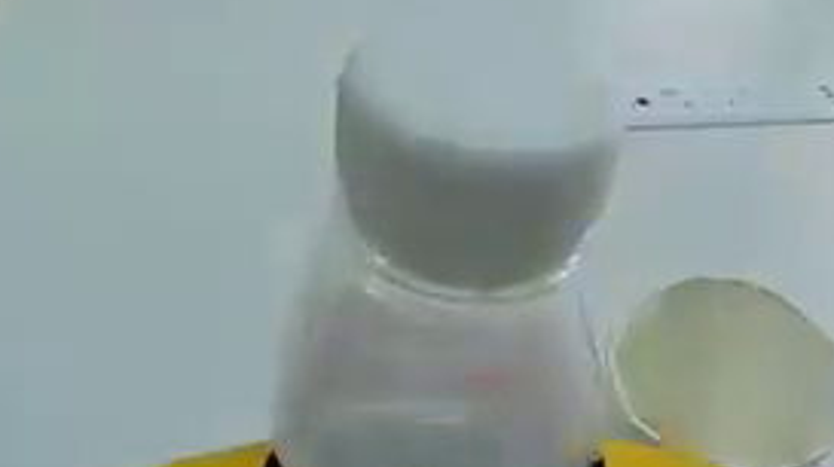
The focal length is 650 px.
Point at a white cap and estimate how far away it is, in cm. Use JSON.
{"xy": [471, 138], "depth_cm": 5.8}
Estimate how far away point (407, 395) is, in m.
0.07
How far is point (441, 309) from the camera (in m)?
0.07
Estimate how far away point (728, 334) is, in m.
0.17
